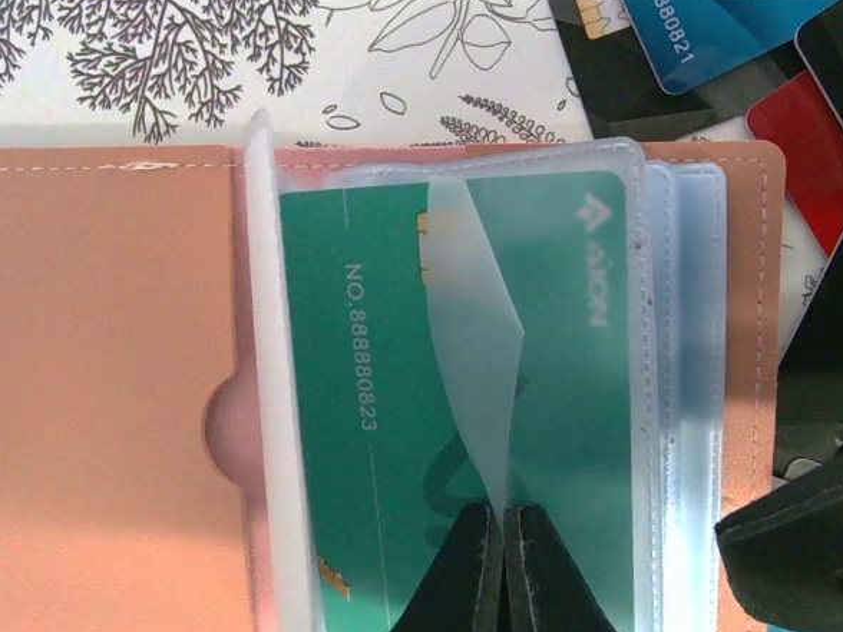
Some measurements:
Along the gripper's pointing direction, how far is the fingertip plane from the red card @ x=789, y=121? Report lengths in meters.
0.049 meters.

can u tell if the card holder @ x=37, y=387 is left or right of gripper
Left.

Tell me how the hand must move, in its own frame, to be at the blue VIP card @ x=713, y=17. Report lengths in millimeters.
38 millimeters to the right; 73 millimeters up; 54 millimeters forward.

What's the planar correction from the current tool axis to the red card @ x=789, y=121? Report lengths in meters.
0.053 meters to the right; 0.055 meters up.

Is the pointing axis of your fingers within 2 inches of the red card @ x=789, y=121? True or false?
False.

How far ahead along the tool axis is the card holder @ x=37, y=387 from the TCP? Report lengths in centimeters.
2.1 centimeters.

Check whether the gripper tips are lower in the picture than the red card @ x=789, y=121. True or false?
True.

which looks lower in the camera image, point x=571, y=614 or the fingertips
Point x=571, y=614.

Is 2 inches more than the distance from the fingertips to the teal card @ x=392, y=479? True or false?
True.

